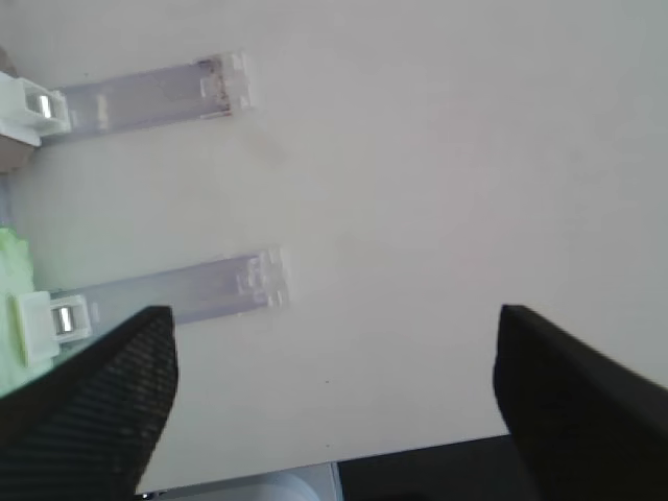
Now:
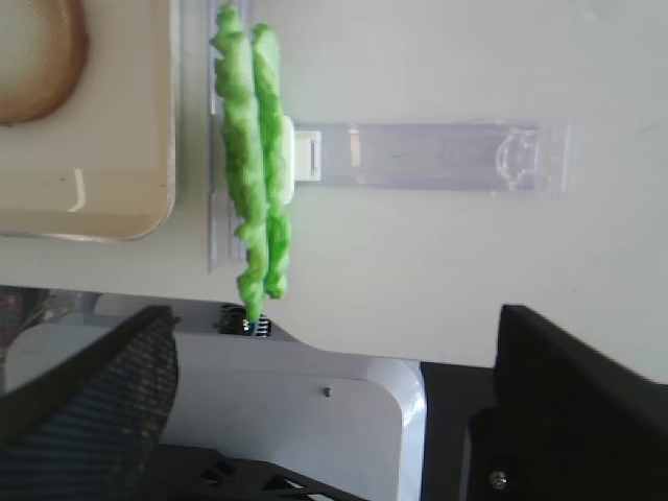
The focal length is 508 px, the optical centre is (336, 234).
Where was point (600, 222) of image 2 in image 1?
[327, 319]
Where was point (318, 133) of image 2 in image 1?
[80, 296]
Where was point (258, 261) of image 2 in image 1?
out of view
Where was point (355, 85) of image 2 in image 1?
[108, 250]
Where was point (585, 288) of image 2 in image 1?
[332, 377]
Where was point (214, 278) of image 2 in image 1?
hidden
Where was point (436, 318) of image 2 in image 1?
[218, 437]
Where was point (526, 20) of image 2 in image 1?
[230, 179]
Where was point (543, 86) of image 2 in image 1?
[255, 223]
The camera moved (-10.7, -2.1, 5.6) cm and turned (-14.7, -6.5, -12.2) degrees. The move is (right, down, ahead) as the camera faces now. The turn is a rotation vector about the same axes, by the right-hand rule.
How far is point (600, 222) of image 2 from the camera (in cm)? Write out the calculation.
Match in image 1: (327, 319)
Lens distortion: small
Corrected for the turn = (327, 319) rotated by (14.7, 6.5, 12.2) degrees = (381, 191)
Shift in x = 381 - 600 = -219 px
Pixels from centre = 381 - 336 = 45 px
Depth = (focal length * move right - pixels from centre * move ahead) / shift = (508 * (-10.7) - 45 * 5.6) / (-219) = (-5435.6 - 252) / (-219) = -5687.6 / (-219) = 26.0 cm
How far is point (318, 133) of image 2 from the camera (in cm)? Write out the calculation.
Match in image 1: (80, 296)
Lens distortion: small
Corrected for the turn = (80, 296) rotated by (14.7, 6.5, 12.2) degrees = (152, 118)
Shift in x = 152 - 318 = -166 px
Pixels from centre = 152 - 336 = -184 px
Depth = (focal length * move right - pixels from centre * move ahead) / shift = (508 * (-10.7) - (-184) * 5.6) / (-166) = (-5435.6 - (-1030.4)) / (-166) = -4405.2 / (-166) = 26.5 cm
